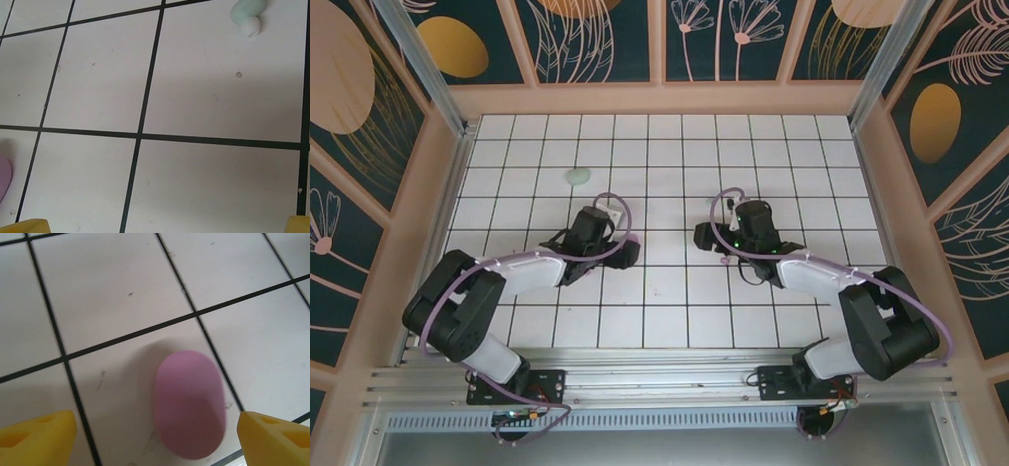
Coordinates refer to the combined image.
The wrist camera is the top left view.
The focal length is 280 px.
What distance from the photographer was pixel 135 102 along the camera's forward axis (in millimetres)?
198

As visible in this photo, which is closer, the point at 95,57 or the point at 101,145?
the point at 101,145

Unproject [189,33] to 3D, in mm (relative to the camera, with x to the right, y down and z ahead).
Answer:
(24, -57, 193)

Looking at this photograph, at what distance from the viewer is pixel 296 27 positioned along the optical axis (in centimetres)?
15.9

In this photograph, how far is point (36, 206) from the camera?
0.21 meters

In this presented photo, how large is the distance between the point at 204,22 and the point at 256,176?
107 millimetres

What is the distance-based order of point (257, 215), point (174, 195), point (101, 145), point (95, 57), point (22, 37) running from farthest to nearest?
point (22, 37) > point (95, 57) > point (101, 145) > point (174, 195) > point (257, 215)

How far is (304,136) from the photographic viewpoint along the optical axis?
14.0 cm

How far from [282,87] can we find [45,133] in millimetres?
183

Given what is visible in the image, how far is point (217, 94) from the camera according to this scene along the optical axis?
17.0 centimetres

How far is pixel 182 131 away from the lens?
0.569 feet

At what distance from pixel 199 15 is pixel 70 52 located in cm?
11.8

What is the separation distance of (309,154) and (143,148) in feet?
0.32

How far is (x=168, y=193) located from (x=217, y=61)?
87mm

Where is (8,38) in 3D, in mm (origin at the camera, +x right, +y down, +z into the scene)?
(-156, -83, 303)

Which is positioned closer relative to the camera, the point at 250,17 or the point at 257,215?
the point at 257,215

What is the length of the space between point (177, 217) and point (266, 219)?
4.9 centimetres

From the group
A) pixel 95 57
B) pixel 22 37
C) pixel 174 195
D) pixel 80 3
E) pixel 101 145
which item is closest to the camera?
pixel 174 195

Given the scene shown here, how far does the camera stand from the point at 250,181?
0.15m

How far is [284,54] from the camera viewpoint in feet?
0.52

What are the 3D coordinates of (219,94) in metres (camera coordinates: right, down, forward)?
(0.039, -0.013, 0.169)

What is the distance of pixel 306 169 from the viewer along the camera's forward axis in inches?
5.32

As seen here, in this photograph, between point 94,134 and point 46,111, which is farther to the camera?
point 46,111
